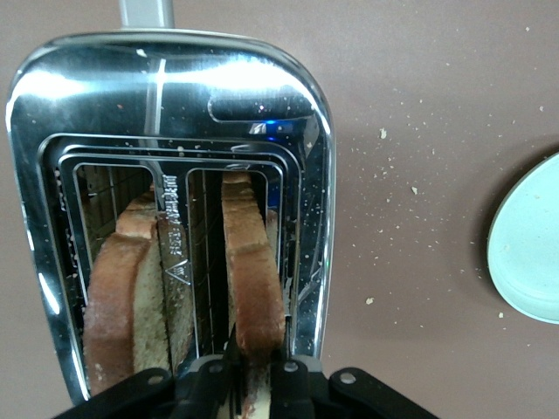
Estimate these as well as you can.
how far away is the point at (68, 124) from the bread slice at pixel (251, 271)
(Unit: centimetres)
Approximately 10.2 cm
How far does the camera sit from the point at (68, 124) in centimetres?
Approximately 14.4 cm
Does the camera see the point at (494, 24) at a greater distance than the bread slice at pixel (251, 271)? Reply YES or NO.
YES
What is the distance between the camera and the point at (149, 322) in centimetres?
Approximately 15.4 cm
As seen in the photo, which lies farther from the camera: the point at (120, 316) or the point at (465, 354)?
The point at (465, 354)
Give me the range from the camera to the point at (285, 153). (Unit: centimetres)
Approximately 14.7 cm
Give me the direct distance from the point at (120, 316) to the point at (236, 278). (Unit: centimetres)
Approximately 4.9 cm
